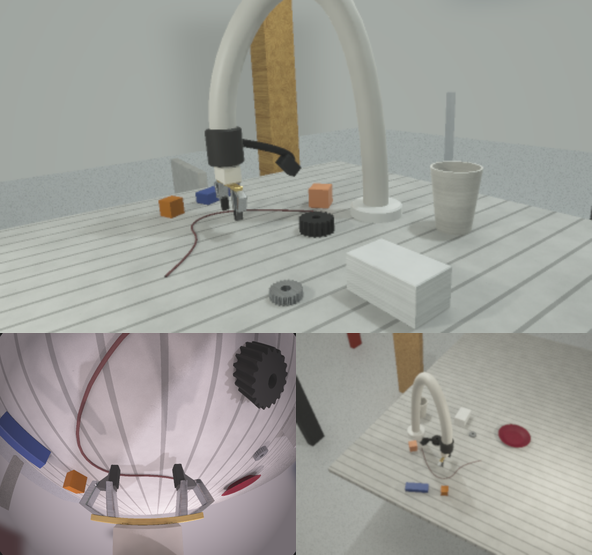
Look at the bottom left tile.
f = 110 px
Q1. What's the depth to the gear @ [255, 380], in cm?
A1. The camera is 4.4 cm from the gear @ [255, 380].

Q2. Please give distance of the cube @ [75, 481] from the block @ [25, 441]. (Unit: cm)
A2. I'd say 10.7 cm.

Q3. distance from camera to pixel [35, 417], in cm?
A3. 8.2 cm, roughly.

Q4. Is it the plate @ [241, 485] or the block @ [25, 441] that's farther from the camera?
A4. The plate is farther.

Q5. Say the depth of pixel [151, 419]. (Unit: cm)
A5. Estimated at 10.0 cm.

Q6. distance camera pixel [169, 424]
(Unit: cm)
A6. Depth: 10.5 cm.

